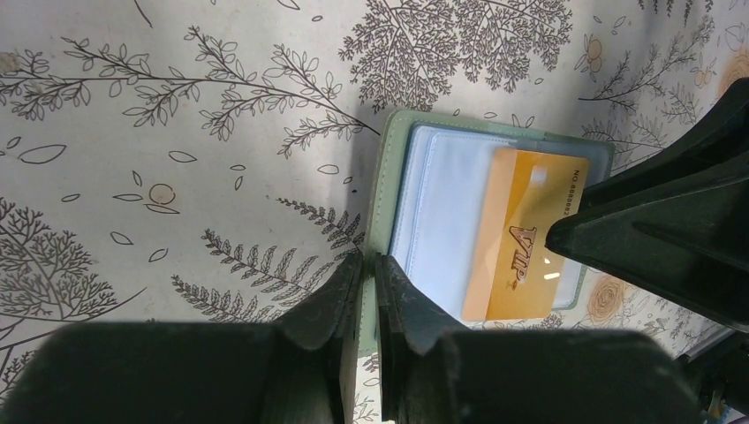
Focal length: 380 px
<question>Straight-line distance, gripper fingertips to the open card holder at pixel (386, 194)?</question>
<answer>0.028 m.</answer>
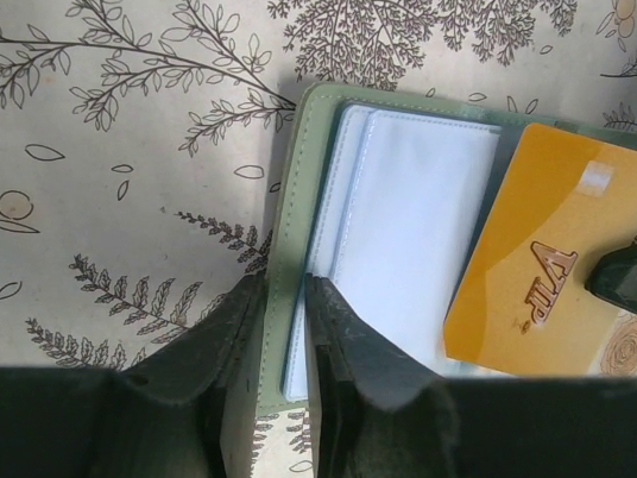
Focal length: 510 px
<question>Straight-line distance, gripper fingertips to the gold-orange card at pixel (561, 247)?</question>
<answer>0.091 m.</answer>
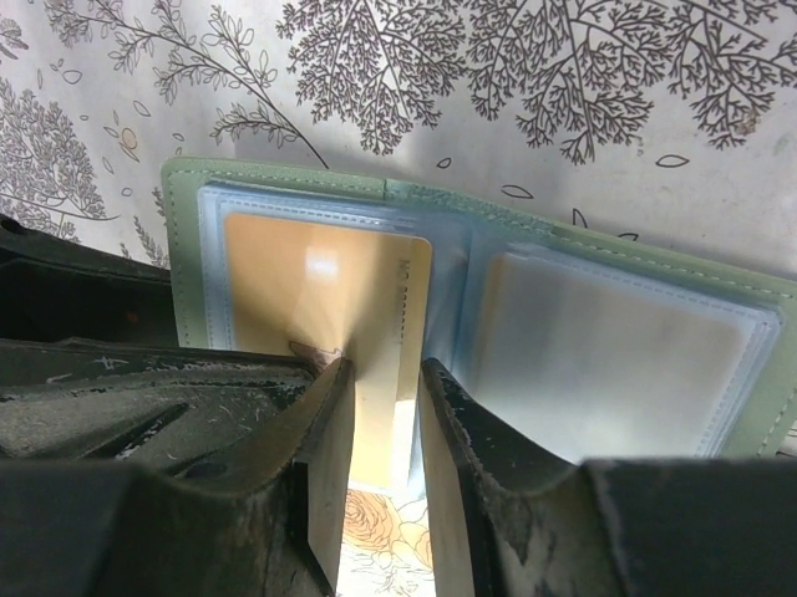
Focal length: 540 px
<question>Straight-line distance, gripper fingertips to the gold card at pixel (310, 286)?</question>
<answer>0.031 m.</answer>
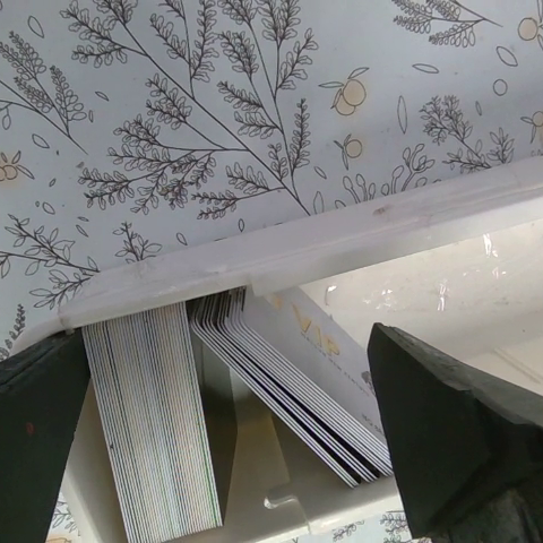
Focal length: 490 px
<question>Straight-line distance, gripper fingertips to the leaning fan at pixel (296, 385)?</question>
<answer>0.026 m.</answer>
